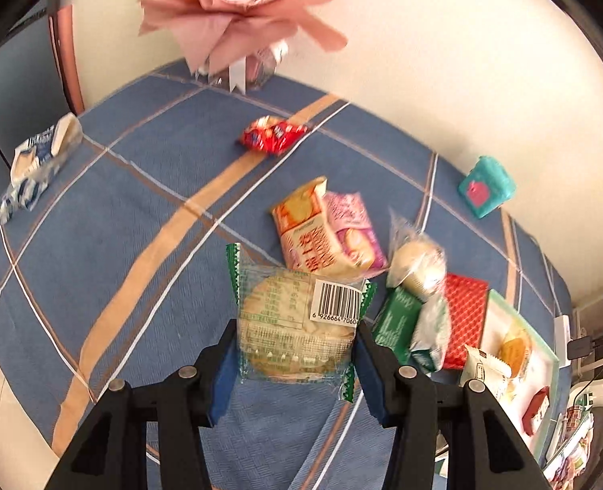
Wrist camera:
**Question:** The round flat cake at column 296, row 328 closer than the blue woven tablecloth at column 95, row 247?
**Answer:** Yes

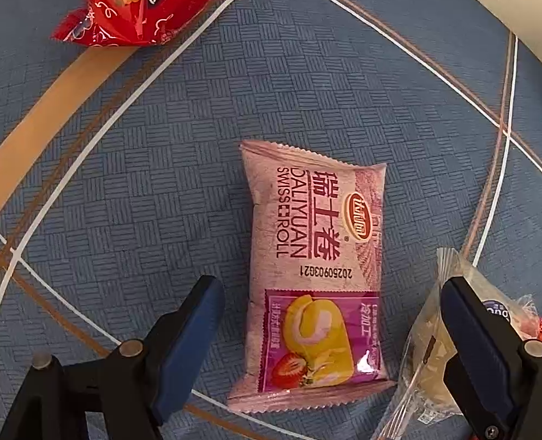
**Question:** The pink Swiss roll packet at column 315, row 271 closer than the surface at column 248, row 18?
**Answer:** Yes

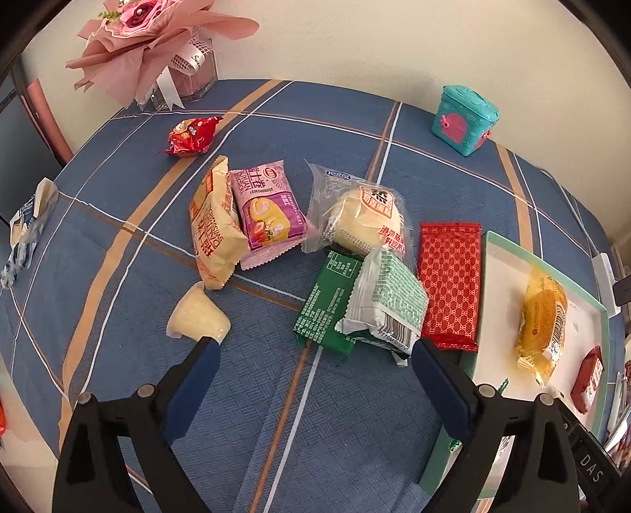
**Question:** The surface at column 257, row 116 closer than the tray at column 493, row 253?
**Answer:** No

